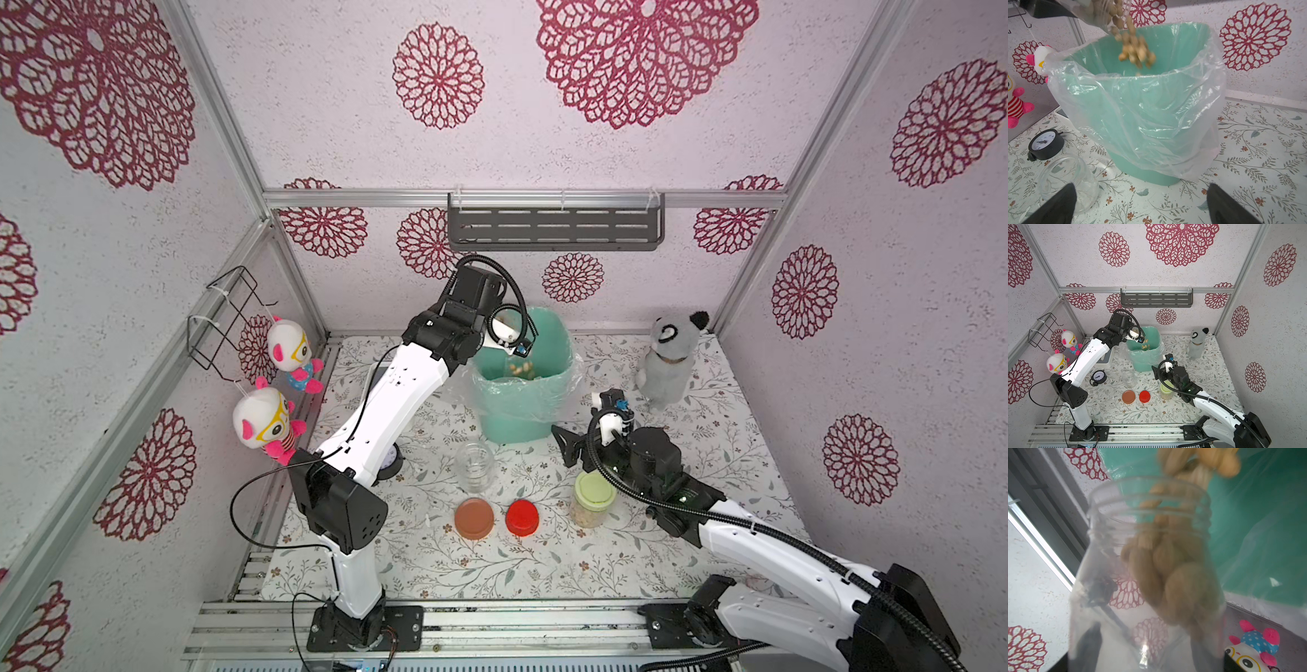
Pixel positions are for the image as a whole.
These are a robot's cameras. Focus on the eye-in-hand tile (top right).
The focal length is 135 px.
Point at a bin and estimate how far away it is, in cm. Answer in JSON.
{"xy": [1139, 126], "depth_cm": 15.6}
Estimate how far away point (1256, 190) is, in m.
0.271
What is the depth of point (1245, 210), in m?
0.070
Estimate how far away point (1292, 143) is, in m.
0.326
